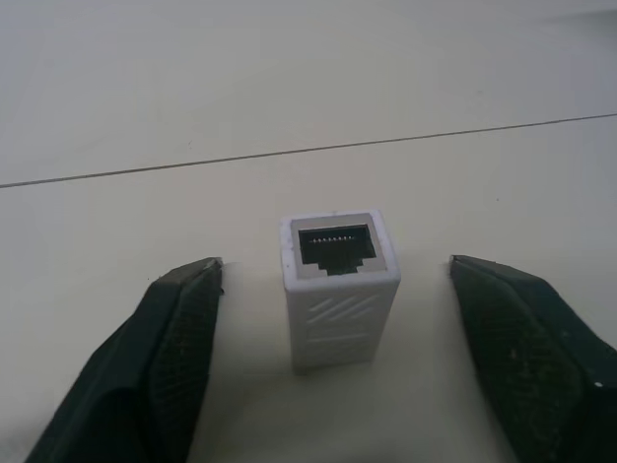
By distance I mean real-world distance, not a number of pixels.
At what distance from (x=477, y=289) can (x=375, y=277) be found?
29 millimetres

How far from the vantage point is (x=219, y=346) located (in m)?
0.094

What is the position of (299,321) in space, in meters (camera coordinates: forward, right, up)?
(0.081, -0.002, -0.019)

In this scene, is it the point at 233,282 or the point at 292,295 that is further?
the point at 233,282

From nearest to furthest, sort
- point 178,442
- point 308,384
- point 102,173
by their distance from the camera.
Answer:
point 178,442 → point 308,384 → point 102,173

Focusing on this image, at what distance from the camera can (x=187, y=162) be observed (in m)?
0.140

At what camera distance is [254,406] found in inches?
3.39

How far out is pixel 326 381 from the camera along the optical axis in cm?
9.1

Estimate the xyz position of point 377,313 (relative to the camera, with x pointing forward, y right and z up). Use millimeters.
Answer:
(82, 15, -17)

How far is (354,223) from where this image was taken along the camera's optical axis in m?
0.084

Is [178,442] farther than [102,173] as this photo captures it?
No

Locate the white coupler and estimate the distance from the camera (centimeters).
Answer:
[338,288], 7.5 centimeters

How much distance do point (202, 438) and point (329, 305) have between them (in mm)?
39

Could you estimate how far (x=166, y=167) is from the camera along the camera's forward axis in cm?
13.8

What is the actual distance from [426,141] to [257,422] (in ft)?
0.375

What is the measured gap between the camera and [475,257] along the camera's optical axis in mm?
112

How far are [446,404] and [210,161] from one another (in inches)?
4.20

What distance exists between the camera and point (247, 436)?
8.2 cm
